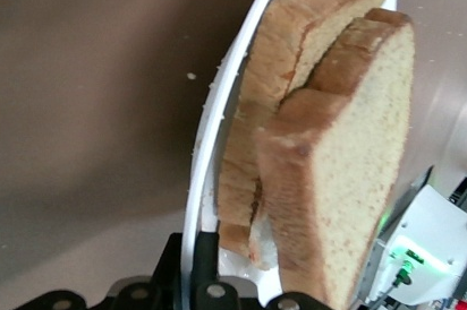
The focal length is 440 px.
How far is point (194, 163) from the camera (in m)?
0.139
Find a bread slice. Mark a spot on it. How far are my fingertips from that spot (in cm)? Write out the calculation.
Where the fingertips would meet: pixel (190, 257), depth ≈ 16.4 cm
Bread slice: pixel (331, 148), depth ≈ 17.4 cm
Ahead = object depth − fingertip depth = 17.4 − 16.4 = 1.0 cm
Right of the fingertips ≈ 5.5 cm
Down from the fingertips ≈ -4.0 cm
Straight-line distance = √(ahead² + right² + down²) = √(1.0² + 5.5² + (-4.0)²) = 6.9 cm
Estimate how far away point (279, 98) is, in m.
0.172
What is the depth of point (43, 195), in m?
0.163
